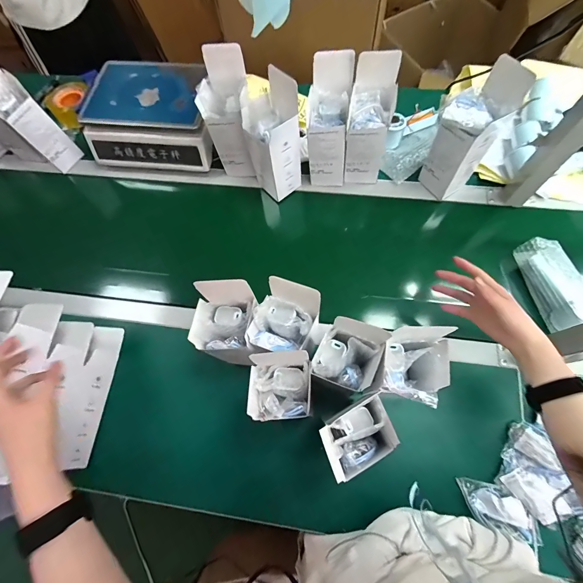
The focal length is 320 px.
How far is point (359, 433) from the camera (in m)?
0.38
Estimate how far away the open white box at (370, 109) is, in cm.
62.1
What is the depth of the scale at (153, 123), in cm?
75.6
